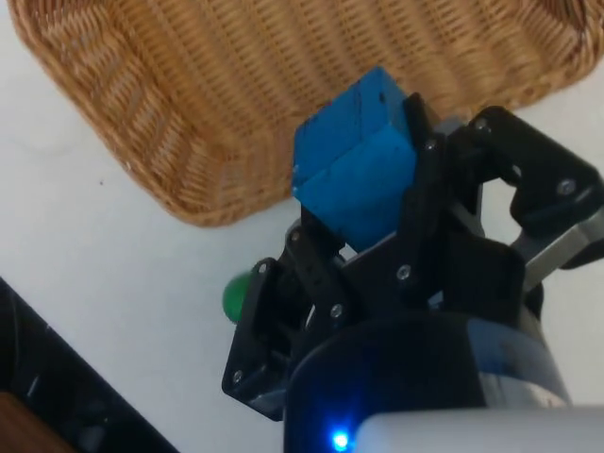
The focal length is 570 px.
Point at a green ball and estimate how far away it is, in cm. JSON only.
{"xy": [233, 296], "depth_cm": 47.8}
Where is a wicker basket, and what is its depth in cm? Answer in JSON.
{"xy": [195, 89], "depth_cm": 39.4}
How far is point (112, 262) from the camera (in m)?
0.519
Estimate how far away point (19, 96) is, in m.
0.434
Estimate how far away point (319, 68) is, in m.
0.375
